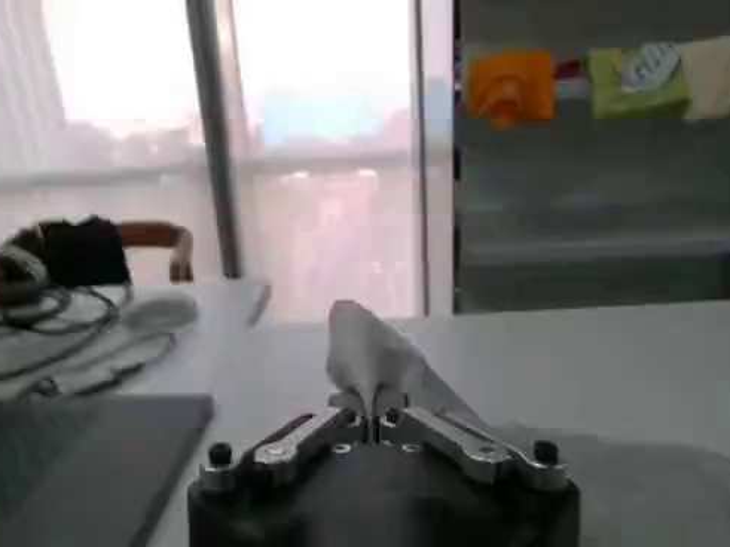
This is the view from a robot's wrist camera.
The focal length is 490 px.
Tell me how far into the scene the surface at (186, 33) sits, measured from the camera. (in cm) 160.2 centimetres
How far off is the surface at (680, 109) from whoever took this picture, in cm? 107.7 centimetres
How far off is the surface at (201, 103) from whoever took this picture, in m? 1.645 metres
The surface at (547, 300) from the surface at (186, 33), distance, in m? 1.464 metres
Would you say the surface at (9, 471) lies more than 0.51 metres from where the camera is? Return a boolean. false
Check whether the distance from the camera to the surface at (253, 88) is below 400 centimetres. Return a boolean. true
